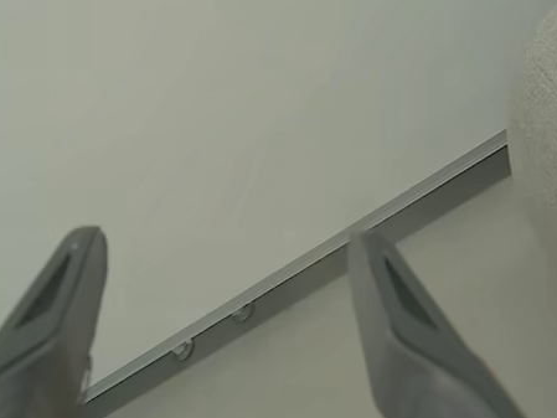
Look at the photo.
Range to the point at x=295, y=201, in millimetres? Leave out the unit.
740
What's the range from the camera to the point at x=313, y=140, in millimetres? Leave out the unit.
697
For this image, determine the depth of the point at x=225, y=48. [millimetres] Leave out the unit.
623
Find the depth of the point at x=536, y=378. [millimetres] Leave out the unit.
596
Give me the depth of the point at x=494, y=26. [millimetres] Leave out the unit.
655
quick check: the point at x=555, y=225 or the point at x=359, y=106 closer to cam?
point at x=555, y=225
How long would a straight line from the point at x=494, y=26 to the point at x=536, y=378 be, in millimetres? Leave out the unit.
351
